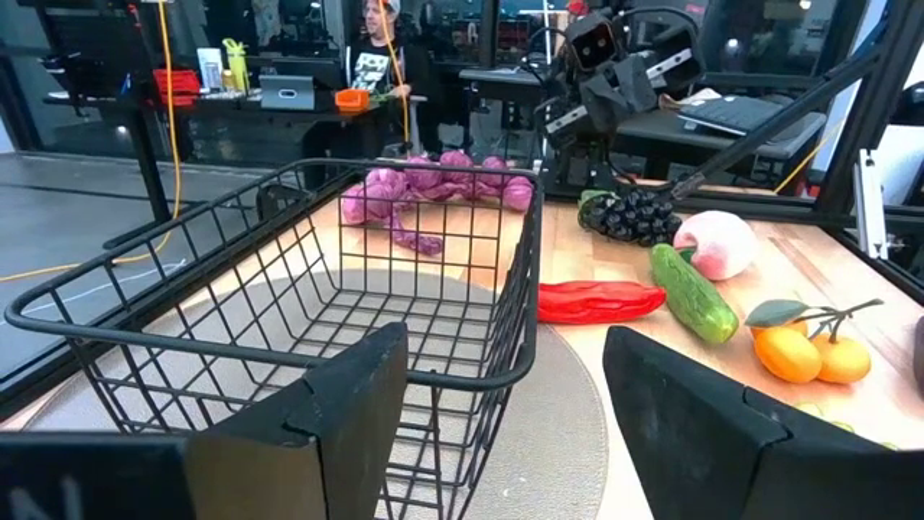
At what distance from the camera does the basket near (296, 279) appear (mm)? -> 475
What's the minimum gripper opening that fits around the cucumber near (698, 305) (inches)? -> 1.8
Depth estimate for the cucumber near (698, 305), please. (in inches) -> 16.7
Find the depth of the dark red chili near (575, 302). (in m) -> 0.431
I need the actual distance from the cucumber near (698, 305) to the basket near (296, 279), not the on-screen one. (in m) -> 0.388
